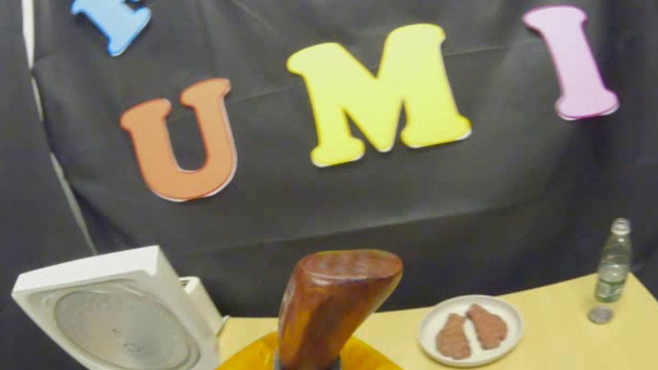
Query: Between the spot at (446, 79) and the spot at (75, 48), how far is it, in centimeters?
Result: 98.7 centimetres.
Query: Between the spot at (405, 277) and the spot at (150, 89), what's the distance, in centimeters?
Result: 81.8 centimetres.
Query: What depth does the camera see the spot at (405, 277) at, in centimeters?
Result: 77.3 centimetres.
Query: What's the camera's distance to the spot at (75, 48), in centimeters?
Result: 71.4 centimetres.
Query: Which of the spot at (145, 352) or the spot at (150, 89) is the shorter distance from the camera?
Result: The spot at (145, 352).
